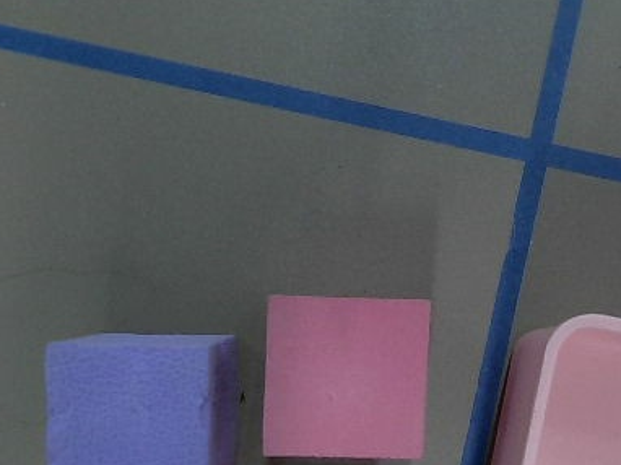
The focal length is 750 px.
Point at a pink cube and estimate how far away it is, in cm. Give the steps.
Location: (345, 373)
Edges: (265, 375), (426, 380)
Size in the image = sqrt((426 - 265)**2 + (380 - 375)**2) = 161 px
Physical size ~ 5.9 cm
Depth = focal length * physical size / size in the image = 750 * 5.9 / 161 = 27.5 cm
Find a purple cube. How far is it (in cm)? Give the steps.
Location: (143, 407)
Edges: (47, 417), (236, 417)
Size in the image = 236 - 47 = 189 px
Physical size ~ 7.2 cm
Depth = focal length * physical size / size in the image = 750 * 7.2 / 189 = 28.6 cm
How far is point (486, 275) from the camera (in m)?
0.336
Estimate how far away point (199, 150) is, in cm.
32.6
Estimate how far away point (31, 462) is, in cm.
33.1
